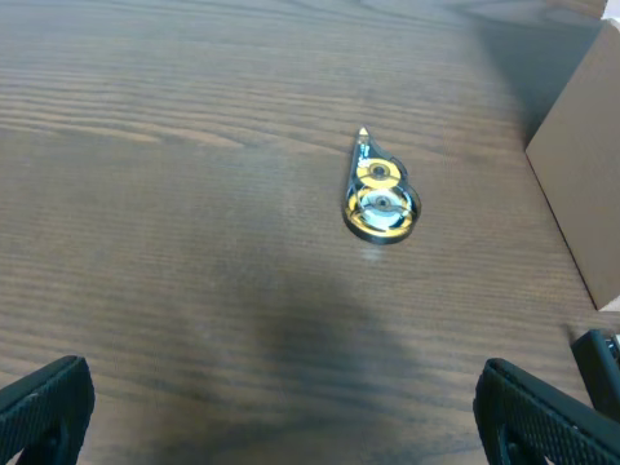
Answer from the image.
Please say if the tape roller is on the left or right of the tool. right
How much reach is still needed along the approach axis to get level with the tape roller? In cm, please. roughly 16.8 centimetres
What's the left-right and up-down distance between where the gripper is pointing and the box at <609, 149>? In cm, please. 17.9 centimetres right; 1.4 centimetres up
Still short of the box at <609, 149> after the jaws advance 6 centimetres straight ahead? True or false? true
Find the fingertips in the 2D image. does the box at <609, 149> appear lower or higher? higher
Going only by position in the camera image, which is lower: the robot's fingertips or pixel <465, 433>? pixel <465, 433>
